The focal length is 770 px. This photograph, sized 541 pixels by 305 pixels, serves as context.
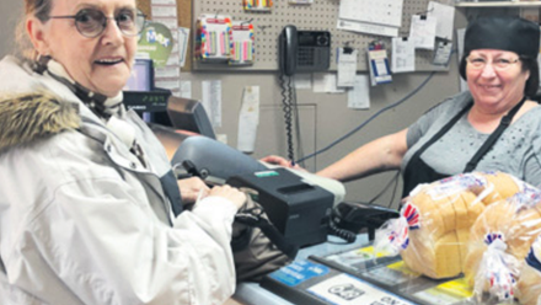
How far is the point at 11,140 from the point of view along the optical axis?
1419 mm

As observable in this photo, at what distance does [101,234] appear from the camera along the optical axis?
137 centimetres

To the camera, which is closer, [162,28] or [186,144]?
[186,144]

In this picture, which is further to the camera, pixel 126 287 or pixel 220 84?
pixel 220 84

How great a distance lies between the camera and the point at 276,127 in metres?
4.24

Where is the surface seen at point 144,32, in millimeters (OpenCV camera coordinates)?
(-585, -561, 3756)

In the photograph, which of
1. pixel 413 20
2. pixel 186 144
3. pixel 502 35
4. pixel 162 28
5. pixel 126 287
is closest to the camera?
pixel 126 287

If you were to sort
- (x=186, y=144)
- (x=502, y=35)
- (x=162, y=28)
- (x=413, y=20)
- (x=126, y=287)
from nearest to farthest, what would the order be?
(x=126, y=287)
(x=186, y=144)
(x=502, y=35)
(x=162, y=28)
(x=413, y=20)

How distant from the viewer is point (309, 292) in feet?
5.26

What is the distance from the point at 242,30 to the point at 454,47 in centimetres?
150

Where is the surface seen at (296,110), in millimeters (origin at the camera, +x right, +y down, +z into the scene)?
(148, -233, 4290)

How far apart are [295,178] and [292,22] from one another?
2.29 m

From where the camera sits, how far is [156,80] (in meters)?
3.81

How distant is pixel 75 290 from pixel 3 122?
0.33m

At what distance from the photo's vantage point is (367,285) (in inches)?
62.6

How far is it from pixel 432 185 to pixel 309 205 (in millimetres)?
371

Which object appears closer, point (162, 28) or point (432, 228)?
point (432, 228)

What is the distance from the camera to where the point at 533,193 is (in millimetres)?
1539

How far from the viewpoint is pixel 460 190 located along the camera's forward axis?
163 centimetres

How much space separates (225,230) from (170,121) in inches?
51.5

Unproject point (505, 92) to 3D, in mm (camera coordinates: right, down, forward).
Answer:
(824, -211, 2652)

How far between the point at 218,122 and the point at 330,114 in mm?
701

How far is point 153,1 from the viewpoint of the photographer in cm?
378
